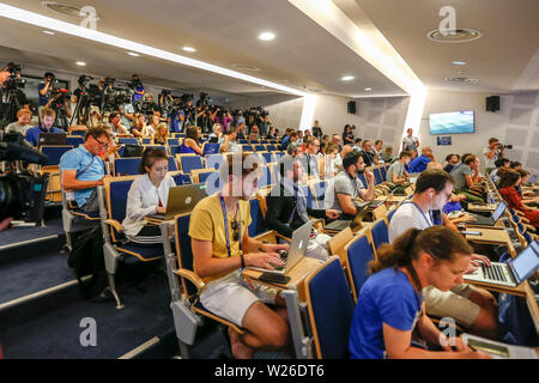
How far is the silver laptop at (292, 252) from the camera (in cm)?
168.5
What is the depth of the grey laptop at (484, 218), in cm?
306.4
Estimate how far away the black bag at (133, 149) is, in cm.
425.0
